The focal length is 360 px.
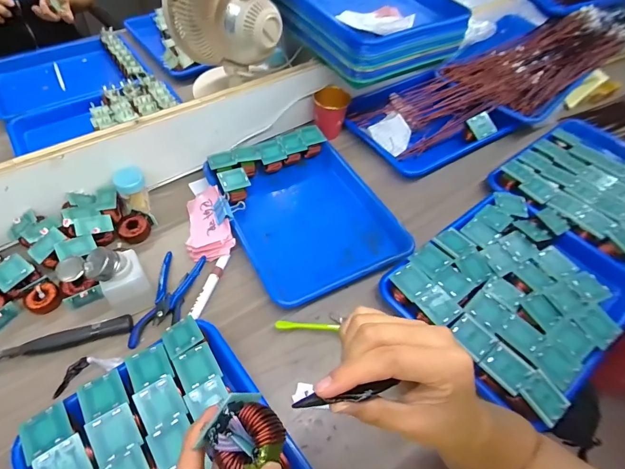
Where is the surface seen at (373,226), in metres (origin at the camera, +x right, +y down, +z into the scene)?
(0.099, -0.014, 0.620)

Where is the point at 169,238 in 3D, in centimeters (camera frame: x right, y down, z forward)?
(-23.8, 0.7, 56.7)

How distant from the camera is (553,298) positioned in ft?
1.732

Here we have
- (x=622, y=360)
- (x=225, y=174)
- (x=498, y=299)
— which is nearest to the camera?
(x=498, y=299)

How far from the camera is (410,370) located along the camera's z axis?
19.2 centimetres

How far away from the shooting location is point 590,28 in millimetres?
1050

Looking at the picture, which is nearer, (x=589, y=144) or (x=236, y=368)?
(x=236, y=368)

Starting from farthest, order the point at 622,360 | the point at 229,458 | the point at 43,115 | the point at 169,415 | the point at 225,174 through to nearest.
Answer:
1. the point at 622,360
2. the point at 43,115
3. the point at 225,174
4. the point at 169,415
5. the point at 229,458

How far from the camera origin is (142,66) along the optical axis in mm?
798

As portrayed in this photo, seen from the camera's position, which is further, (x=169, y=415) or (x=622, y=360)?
(x=622, y=360)

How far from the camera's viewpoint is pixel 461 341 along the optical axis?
475 millimetres

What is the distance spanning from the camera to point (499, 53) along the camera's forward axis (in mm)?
931

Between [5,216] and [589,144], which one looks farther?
[589,144]

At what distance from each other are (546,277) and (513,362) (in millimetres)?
159

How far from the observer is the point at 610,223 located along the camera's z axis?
63.7 centimetres

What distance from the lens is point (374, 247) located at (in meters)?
0.602

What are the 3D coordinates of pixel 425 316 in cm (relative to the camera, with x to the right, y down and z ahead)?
(14.7, 10.9, 49.6)

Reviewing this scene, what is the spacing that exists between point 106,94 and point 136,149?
0.694ft

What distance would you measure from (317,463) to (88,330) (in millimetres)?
331

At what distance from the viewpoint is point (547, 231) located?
1.990 feet

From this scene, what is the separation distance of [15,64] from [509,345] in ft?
3.720

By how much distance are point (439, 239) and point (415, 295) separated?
0.112 metres

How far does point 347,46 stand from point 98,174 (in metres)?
0.485
